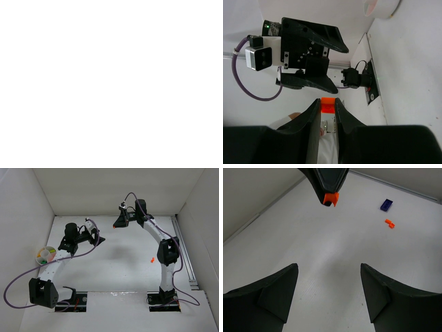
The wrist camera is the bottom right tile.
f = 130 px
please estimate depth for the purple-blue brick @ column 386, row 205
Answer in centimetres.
About 56.0 centimetres.
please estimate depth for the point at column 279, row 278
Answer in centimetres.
About 10.4 centimetres.
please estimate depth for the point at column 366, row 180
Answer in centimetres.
About 66.7 centimetres.
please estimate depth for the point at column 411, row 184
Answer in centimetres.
About 65.4 centimetres.
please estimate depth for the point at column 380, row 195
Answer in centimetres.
About 60.9 centimetres.
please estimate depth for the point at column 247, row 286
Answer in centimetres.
About 8.4 centimetres.
